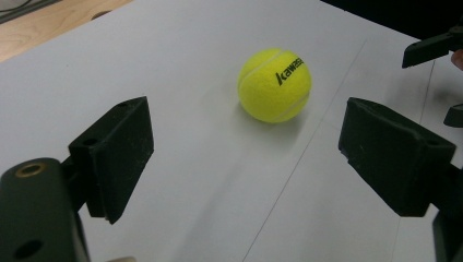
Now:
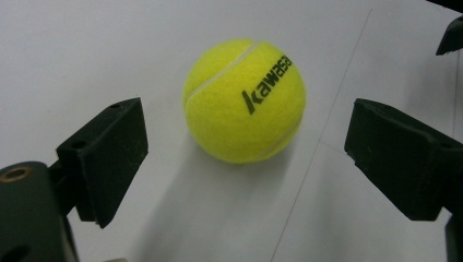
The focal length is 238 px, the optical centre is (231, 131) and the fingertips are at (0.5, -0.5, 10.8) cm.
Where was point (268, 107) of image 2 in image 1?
[289, 82]
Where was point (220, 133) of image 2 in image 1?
[261, 96]
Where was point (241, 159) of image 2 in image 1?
[271, 116]
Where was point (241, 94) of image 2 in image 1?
[275, 74]
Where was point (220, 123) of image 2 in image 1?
[262, 90]
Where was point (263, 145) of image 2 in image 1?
[285, 105]
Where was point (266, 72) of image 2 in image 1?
[289, 64]
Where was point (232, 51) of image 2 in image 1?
[270, 53]
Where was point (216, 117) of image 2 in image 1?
[260, 86]
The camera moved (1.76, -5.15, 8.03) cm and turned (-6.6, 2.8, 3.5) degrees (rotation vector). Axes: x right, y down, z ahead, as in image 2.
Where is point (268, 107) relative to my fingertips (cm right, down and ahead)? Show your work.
Match in image 1: (289, 82)
Lens distortion: small
Corrected for the turn = (289, 82) rotated by (6.6, -2.8, -3.5) degrees = (274, 50)
Disparity in y = 50 - 107 = -57 px
Pixels from centre = 50 - 131 = -81 px
Depth = (focal length · move down - pixels from centre · move ahead) / disparity = (238 · (-5.15) - (-81) · 8.03) / (-57) = (-1225.7 - (-650.43)) / (-57) = -575.27 / (-57) = 10.1 cm
Right of the camera = (x - centre x) · depth / focal length = (268 - 231) · 10.1 / 238 = 1.6 cm
Down from the camera = (y - centre y) · depth / focal length = (107 - 131) · 10.1 / 238 = -1.0 cm
From the fingertips = (right, down, depth) - fingertips = (1.6, -1.0, 10.1) - (0.5, -0.5, 10.8) = (1.1, -0.5, -0.7) cm
Would the fingertips close on that exact spot? yes
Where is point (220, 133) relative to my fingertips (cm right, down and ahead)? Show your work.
Match in image 1: (261, 96)
Lens distortion: small
Corrected for the turn = (261, 96) rotated by (6.6, -2.8, -3.5) degrees = (247, 66)
Disparity in y = 66 - 133 = -67 px
Pixels from centre = 66 - 131 = -65 px
Depth = (focal length · move down - pixels from centre · move ahead) / disparity = (238 · (-5.15) - (-65) · 8.03) / (-67) = (-1225.7 - (-521.95)) / (-67) = -703.75 / (-67) = 10.5 cm
Right of the camera = (x - centre x) · depth / focal length = (220 - 231) · 10.5 / 238 = -0.5 cm
Down from the camera = (y - centre y) · depth / focal length = (133 - 131) · 10.5 / 238 = 0.1 cm
From the fingertips = (right, down, depth) - fingertips = (-0.5, 0.1, 10.5) - (0.5, -0.5, 10.8) = (-1.0, 0.6, -0.3) cm
Would the fingertips close on that exact spot? yes
